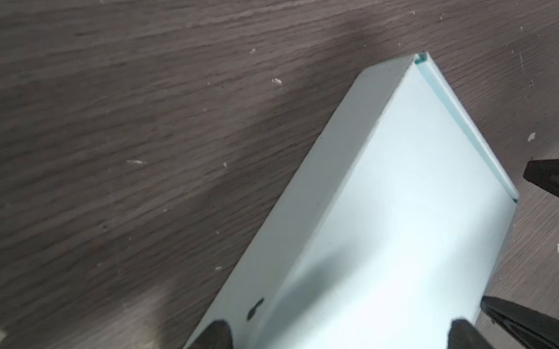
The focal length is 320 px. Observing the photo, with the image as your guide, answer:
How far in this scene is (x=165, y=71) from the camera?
0.407ft

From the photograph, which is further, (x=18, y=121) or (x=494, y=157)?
(x=494, y=157)

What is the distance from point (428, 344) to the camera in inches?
5.31

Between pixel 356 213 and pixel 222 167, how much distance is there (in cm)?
5.7

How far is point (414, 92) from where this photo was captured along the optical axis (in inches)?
4.74

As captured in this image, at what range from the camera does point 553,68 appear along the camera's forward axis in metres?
0.235

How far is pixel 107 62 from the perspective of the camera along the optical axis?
11.7cm

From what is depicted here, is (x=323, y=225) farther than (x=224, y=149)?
No

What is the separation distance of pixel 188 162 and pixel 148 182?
1.5cm

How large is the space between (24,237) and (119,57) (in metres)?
0.060

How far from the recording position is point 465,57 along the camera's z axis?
189mm

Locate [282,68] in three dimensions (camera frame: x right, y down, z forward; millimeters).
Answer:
(3, -44, 141)

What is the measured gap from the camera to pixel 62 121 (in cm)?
11.5

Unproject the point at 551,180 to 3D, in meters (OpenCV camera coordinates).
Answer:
(0.172, 0.004, 0.176)

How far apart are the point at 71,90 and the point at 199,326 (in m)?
0.091

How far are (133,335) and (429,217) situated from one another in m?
0.120

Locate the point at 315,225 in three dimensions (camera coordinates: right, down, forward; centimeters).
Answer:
(1.3, 1.6, 10.9)

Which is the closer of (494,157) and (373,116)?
(373,116)

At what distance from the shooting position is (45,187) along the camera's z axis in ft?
0.378

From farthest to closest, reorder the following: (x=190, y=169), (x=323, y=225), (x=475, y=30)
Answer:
(x=475, y=30) → (x=190, y=169) → (x=323, y=225)

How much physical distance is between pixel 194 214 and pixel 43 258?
0.045 meters

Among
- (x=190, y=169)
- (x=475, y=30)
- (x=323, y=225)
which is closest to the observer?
(x=323, y=225)

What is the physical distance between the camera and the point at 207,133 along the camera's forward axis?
0.433ft
